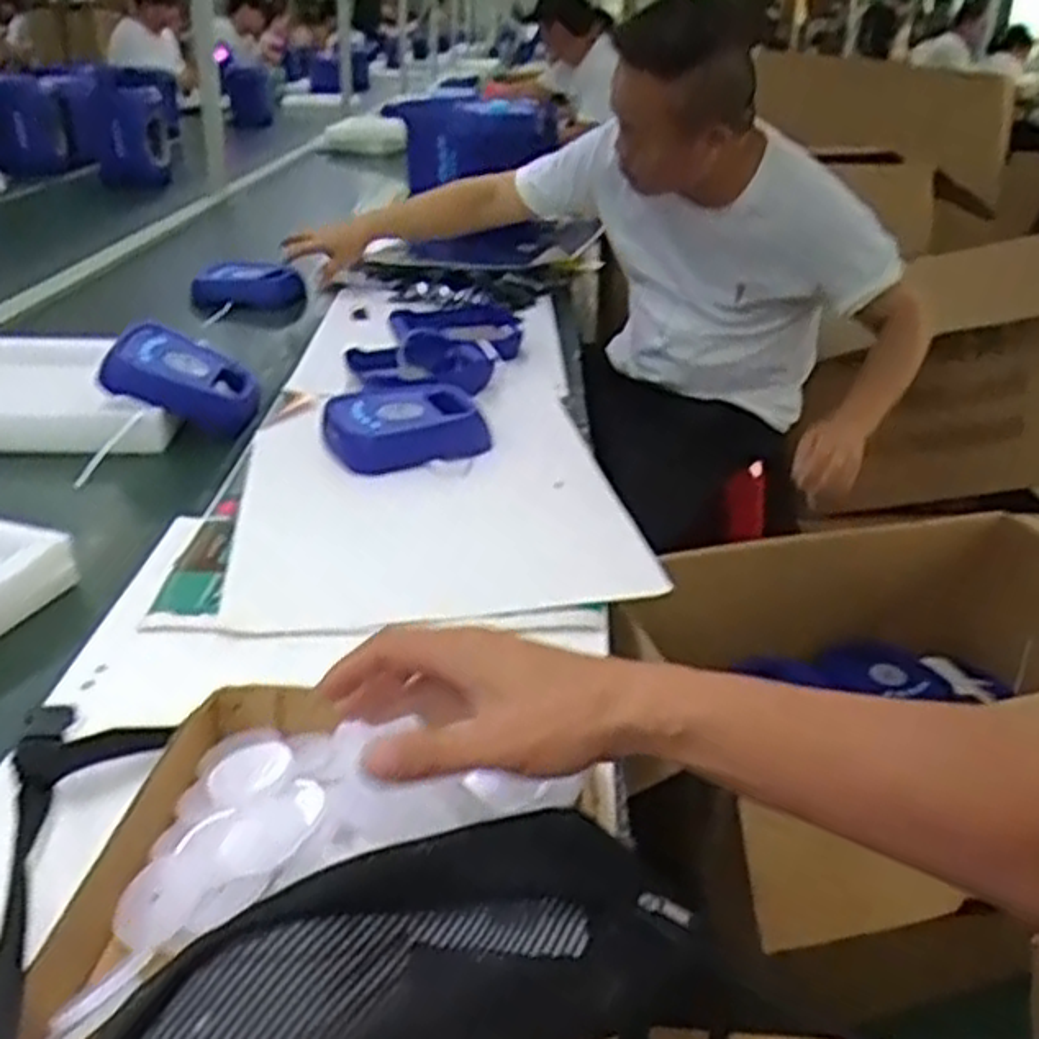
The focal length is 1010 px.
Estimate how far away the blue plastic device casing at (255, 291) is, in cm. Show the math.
Endpoints: (189, 289), (306, 286)
Real size: about 19.3 cm
Apparent size = sqrt((306 - 189)^2 + (289 - 286)^2) = 117 px
Distance = focal length * real size / apparent size = 1010 * 19.3 / 117 = 166.6 cm
